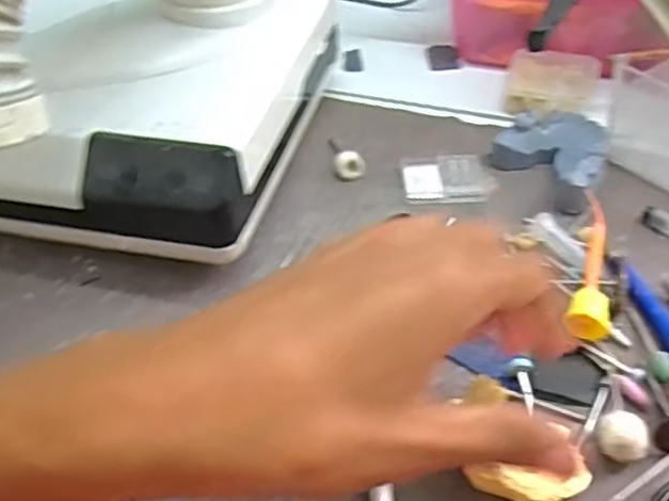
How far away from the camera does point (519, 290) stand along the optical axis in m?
0.222

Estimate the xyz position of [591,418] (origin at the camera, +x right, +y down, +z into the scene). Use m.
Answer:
(0.105, 0.069, 0.289)

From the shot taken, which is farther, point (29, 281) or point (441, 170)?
point (441, 170)

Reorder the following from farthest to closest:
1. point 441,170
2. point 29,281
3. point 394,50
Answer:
point 394,50 → point 441,170 → point 29,281

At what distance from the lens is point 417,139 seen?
1.454ft

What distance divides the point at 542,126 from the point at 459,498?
0.745 ft

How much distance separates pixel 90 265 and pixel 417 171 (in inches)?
7.28

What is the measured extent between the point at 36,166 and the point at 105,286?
0.218 feet

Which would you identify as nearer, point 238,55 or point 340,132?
point 238,55

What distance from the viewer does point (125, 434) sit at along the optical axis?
0.556 ft

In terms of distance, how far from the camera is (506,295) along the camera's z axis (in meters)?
0.218

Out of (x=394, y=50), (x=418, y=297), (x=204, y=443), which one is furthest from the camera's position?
(x=394, y=50)

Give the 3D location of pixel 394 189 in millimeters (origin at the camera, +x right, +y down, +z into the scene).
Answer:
(34, -35, 399)

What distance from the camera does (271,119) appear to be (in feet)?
1.165

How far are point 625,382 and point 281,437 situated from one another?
17.8 centimetres

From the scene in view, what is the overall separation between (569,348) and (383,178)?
0.149 metres

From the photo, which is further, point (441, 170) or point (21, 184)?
point (441, 170)

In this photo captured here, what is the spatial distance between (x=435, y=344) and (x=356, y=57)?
35.2 cm

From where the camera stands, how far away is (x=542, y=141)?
1.328 ft

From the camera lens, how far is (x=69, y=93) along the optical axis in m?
0.346

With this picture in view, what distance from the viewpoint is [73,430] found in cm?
17.1

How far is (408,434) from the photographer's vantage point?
7.93 inches

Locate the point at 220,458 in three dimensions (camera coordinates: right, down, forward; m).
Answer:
(-0.028, 0.052, 0.177)
